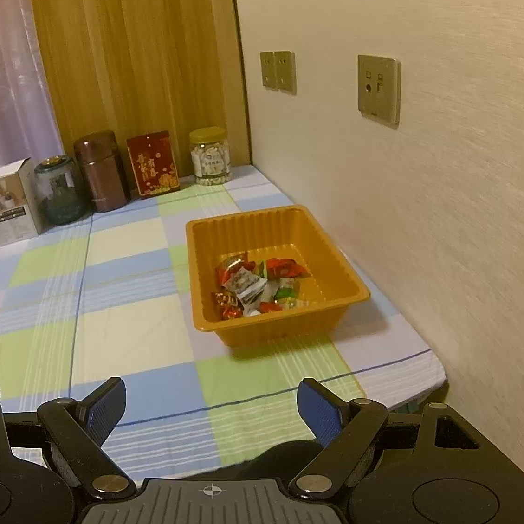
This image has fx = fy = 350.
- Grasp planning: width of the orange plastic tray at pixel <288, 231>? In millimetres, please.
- Approximately 214 millimetres
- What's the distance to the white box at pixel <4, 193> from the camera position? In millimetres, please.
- Approximately 712 millimetres
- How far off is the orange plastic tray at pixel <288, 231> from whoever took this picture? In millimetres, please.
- Approximately 600 millimetres
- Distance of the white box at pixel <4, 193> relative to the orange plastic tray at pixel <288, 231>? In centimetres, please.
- Approximately 66.2 centimetres
